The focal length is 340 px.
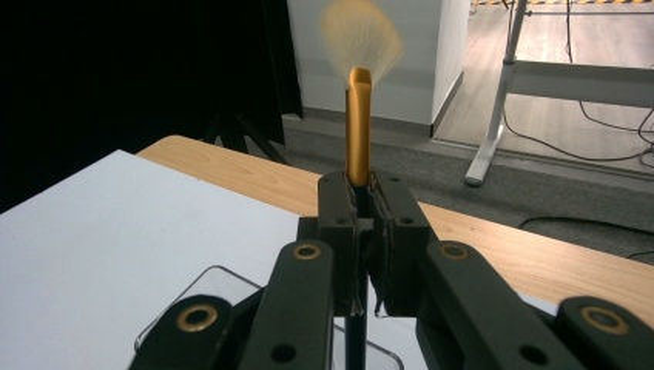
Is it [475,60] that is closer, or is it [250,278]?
[250,278]

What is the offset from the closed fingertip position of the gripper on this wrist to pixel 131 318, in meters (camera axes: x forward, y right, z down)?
(0.189, -0.185, 0.115)

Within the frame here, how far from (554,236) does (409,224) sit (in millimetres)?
1363

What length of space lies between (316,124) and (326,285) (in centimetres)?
193.3

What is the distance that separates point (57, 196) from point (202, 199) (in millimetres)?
218

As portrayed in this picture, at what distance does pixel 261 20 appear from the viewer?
1.170m

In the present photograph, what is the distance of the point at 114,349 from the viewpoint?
0.919 ft

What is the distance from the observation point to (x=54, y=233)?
1.322 feet

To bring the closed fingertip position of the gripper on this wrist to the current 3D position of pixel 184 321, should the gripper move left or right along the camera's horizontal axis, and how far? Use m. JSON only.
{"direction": "left", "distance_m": 0.033}

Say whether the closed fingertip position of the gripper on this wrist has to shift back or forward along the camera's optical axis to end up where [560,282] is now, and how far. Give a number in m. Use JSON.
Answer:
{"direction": "forward", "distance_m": 0.197}

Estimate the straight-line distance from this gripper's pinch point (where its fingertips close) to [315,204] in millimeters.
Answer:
322

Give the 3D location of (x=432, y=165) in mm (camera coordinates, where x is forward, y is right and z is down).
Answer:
(1558, 493, -87)

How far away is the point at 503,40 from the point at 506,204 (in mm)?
2176

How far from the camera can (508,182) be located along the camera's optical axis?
4.648ft

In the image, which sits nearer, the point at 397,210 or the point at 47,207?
the point at 397,210

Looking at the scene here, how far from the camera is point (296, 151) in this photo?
1.743 m

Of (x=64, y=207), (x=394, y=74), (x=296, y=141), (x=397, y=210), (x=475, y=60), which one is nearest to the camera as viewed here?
(x=397, y=210)

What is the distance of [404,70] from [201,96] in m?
0.941

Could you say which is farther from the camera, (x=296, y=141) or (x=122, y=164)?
(x=296, y=141)

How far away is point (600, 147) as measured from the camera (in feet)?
5.120

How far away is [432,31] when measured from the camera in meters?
1.462

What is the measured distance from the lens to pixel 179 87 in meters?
1.211

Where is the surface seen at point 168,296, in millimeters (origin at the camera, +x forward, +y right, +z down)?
(316, -149, 107)

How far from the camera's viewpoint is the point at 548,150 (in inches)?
61.87

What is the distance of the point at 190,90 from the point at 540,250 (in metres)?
1.247

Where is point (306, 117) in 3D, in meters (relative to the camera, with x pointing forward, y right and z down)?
(2.017, -0.122, -0.400)

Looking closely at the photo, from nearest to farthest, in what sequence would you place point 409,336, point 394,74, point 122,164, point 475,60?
1. point 409,336
2. point 122,164
3. point 394,74
4. point 475,60
